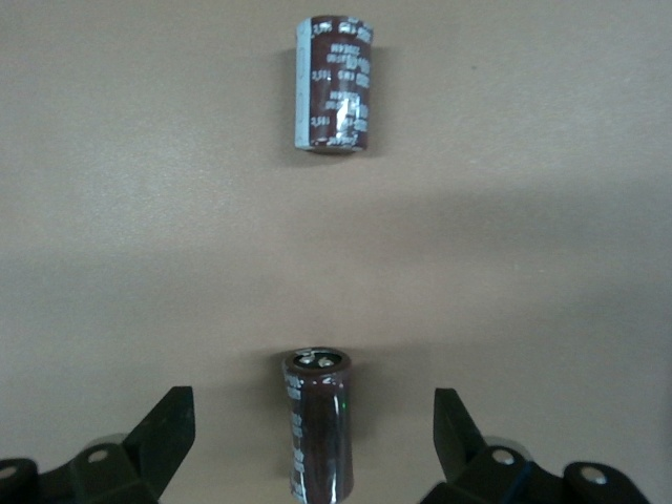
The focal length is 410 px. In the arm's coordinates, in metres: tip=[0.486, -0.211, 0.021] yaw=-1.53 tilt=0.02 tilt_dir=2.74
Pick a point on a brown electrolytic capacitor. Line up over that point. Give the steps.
Brown electrolytic capacitor: pixel (316, 372)
Going straight down, the gripper lands at: (314, 408)
Error right in the image: about 0.002 m
Error up in the image: about 0.014 m
Image right, in the arm's axes = (cos(yaw), sin(yaw)) = (cos(-1.53), sin(-1.53)) = (0.041, -0.999)
Image up, in the arm's axes = (-sin(yaw), cos(yaw)) = (0.999, 0.041)
Move = error right * image right + error up * image up = 0.002 * (0.041, -0.999) + 0.014 * (0.999, 0.041) = (0.014, -0.001) m
New position = tip + move = (0.486, -0.211) + (0.014, -0.001) = (0.500, -0.212) m
Length of the move = sqrt(0.014^2 + (-0.001)^2) = 0.014 m
Lined up already (within 0.02 m)? 0.014 < 0.02, so yes
